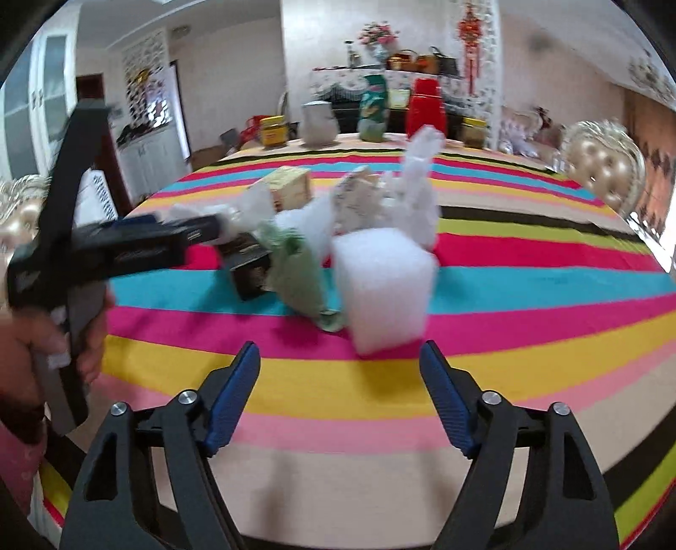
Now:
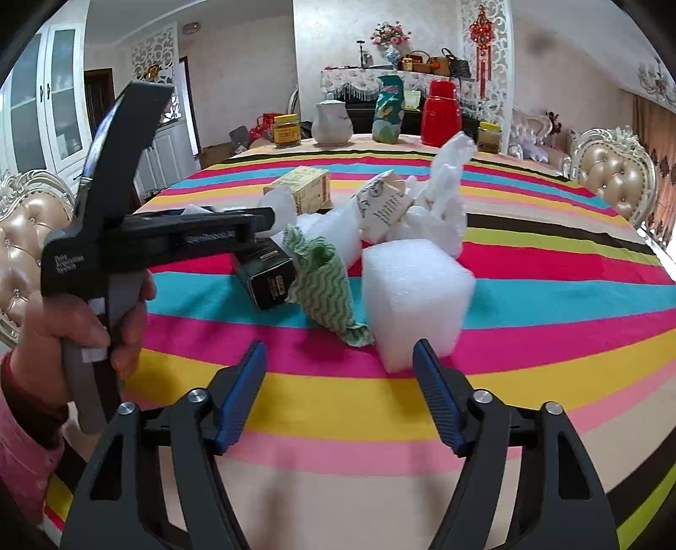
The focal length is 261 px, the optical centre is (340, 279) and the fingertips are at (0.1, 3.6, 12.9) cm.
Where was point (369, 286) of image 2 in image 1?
[341, 274]
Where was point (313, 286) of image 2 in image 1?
[287, 275]
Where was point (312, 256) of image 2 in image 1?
[285, 247]
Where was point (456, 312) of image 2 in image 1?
[421, 296]
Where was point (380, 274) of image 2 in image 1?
[346, 261]
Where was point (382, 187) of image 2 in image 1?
[355, 182]
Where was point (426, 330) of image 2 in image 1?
[394, 314]
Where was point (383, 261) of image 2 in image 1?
[350, 249]
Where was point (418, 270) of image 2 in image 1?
[382, 256]
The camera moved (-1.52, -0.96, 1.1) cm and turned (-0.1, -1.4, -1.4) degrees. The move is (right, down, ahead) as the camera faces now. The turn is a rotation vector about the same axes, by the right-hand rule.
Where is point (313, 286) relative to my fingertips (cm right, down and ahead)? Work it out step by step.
In image 1: (287, 275)
Lens distortion: small
Corrected for the turn = (287, 275) rotated by (0.1, 1.4, 1.4) degrees = (294, 273)
Parallax in x = 294 - 313 = -19 px
Pixels from centre = 294 - 340 = -46 px
Depth = (focal length × move right - pixels from centre × move ahead) / parallax = (261 × (-1.52) - (-46) × 1.1) / (-19) = (-396.72 - (-50.6)) / (-19) = -346.12 / (-19) = 18.2 cm
Right of the camera = (x - centre x) × depth / focal length = (313 - 340) × 18.2 / 261 = -1.9 cm
Down from the camera = (y - centre y) × depth / focal length = (286 - 279) × 18.2 / 261 = 0.5 cm
Offset = (right, down, depth) - fingertips = (-1.9, 0.5, 18.2) - (0.1, 3.6, 12.9) = (-2.0, -3.1, 5.3) cm
If I closed now, would that point be between the fingertips? no
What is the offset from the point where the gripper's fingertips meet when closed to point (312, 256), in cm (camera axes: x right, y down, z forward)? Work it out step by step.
In image 1: (285, 247)
Lens distortion: small
Corrected for the turn = (285, 247) rotated by (0.1, 1.4, 1.4) degrees = (292, 245)
Parallax in x = 292 - 312 = -20 px
Pixels from centre = 292 - 340 = -48 px
Depth = (focal length × move right - pixels from centre × move ahead) / parallax = (261 × (-1.52) - (-48) × 1.1) / (-20) = (-396.72 - (-52.8)) / (-20) = -343.92 / (-20) = 17.2 cm
Right of the camera = (x - centre x) × depth / focal length = (312 - 340) × 17.2 / 261 = -1.8 cm
Down from the camera = (y - centre y) × depth / focal length = (256 - 279) × 17.2 / 261 = -1.5 cm
Offset = (right, down, depth) - fingertips = (-1.8, -1.5, 17.2) - (0.1, 3.6, 12.9) = (-1.9, -5.1, 4.3) cm
If I closed now, would that point be between the fingertips? no
